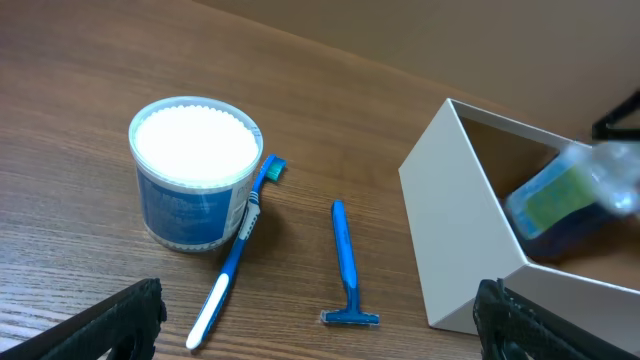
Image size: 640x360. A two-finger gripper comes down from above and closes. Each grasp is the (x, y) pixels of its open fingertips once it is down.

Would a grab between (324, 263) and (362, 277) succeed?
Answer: Yes

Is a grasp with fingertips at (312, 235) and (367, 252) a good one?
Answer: Yes

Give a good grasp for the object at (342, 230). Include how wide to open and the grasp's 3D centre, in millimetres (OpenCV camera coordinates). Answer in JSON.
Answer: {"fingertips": [[322, 253], [361, 263]], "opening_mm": 35, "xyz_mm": [18, 64, 271]}

